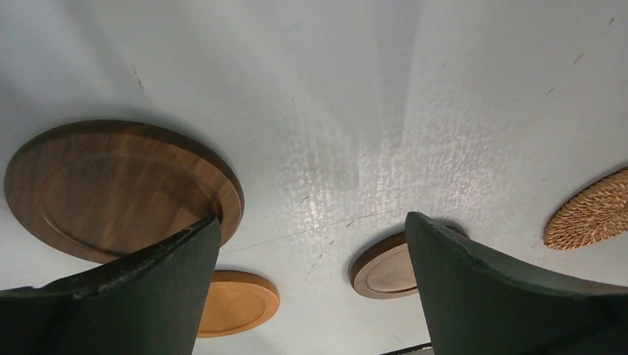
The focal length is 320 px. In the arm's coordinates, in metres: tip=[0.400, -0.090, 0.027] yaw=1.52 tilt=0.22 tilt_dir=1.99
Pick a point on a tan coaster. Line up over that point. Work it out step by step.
Tan coaster: at (589, 220)
Going straight down, the gripper lands at: (306, 194)
Error right in the image ≈ 0.210 m
Error up in the image ≈ -0.067 m
Image right, in the arm's axes = (cos(yaw), sin(yaw)) = (cos(1.52), sin(1.52)) = (0.051, 0.999)
Image up, in the arm's axes = (-sin(yaw), cos(yaw)) = (-0.999, 0.051)
Move = error right × image right + error up × image up = 0.210 × (0.051, 0.999) + (-0.067) × (-0.999, 0.051) = (0.078, 0.206) m
New position = tip + move = (0.400, -0.090) + (0.078, 0.206) = (0.478, 0.116) m
Distance to move = √(0.078² + 0.206²) = 0.220 m
Lined up already (within 0.02 m)? 0.220 ≥ 0.02, so no
